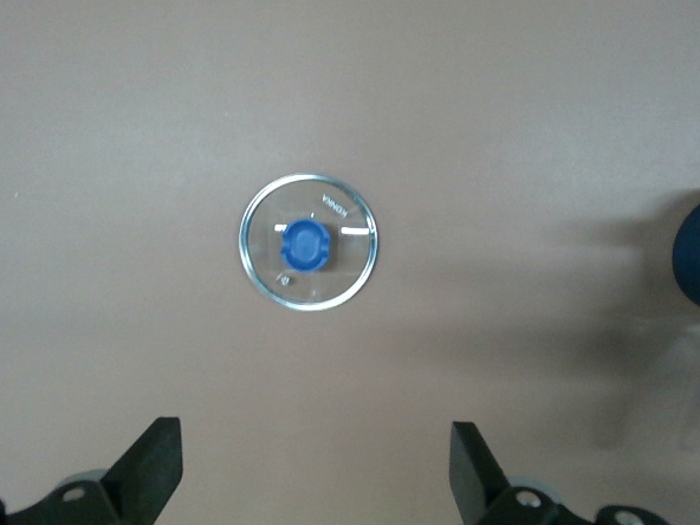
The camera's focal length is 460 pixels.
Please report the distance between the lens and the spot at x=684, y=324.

59.3 centimetres

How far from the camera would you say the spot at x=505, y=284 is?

58.7 centimetres

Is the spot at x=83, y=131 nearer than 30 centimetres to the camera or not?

Nope

